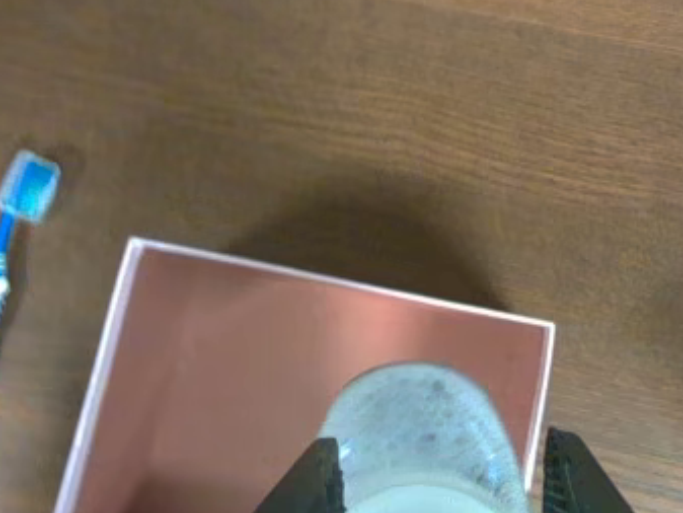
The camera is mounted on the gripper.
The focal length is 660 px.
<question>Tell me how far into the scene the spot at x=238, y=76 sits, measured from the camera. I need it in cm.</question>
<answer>40.8</answer>
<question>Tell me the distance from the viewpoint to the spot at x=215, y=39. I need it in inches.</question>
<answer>16.3</answer>
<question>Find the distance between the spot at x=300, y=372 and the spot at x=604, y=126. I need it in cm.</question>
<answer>23.0</answer>
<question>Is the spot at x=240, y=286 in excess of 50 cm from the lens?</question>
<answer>No</answer>
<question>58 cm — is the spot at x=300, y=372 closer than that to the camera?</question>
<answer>Yes</answer>
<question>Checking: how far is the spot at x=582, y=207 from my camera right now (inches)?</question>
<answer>14.7</answer>
